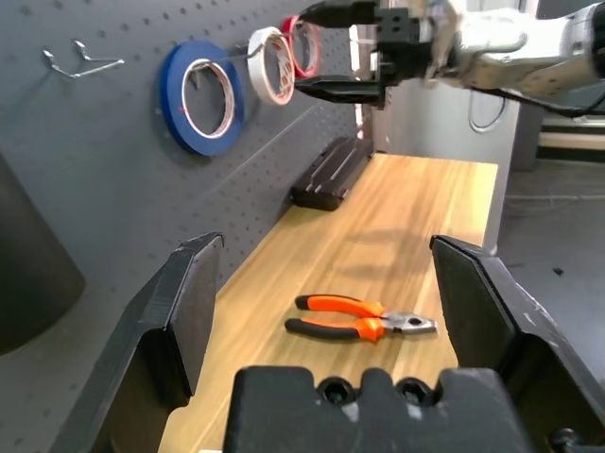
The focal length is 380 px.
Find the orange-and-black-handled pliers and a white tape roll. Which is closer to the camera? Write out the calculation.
Orange-and-black-handled pliers: pixel (376, 321), depth ~ 37.9 cm
White tape roll: pixel (267, 37), depth ~ 44.0 cm
Comparison: 37.9 < 44.0
Closer: orange-and-black-handled pliers
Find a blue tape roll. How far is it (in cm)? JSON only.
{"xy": [185, 54], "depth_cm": 36.4}
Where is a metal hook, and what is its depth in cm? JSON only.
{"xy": [80, 46], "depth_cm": 28.6}
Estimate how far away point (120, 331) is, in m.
0.077
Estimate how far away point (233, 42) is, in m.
0.436
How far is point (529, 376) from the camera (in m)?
0.079
